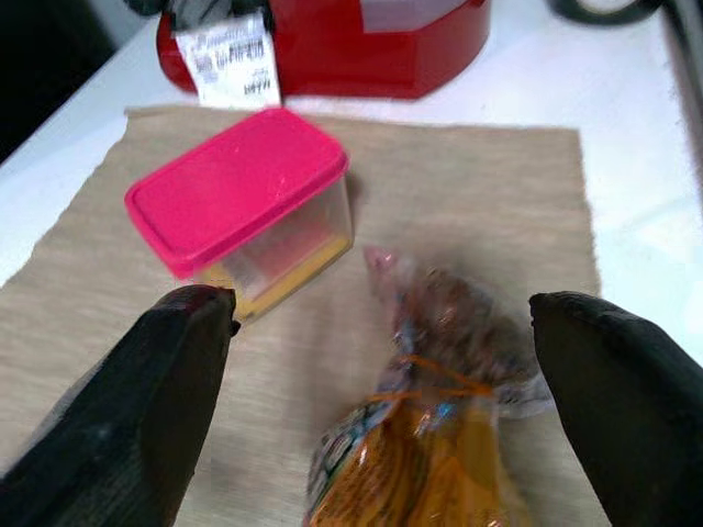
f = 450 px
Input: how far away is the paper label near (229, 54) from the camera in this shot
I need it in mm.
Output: approximately 305 mm
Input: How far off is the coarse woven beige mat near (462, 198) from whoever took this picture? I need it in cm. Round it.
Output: approximately 26 cm
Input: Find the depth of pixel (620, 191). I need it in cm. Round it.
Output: approximately 25 cm
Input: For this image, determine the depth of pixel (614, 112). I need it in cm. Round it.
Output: approximately 29 cm
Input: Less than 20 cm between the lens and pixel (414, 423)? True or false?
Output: true
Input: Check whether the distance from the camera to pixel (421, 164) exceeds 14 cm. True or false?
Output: true
